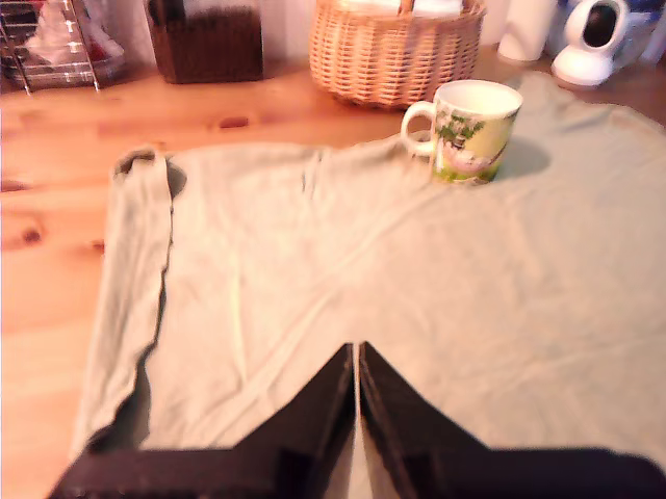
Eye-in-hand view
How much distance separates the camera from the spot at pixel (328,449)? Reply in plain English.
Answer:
Approximately 7.9 cm.
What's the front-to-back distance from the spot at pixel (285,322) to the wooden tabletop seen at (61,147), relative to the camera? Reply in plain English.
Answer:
Around 17.6 cm, I think.
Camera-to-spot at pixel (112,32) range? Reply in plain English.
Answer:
About 66.7 cm.
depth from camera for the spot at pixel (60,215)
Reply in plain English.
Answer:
The spot at pixel (60,215) sits about 42.2 cm away.
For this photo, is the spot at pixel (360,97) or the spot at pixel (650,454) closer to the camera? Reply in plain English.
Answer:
That's the spot at pixel (650,454).
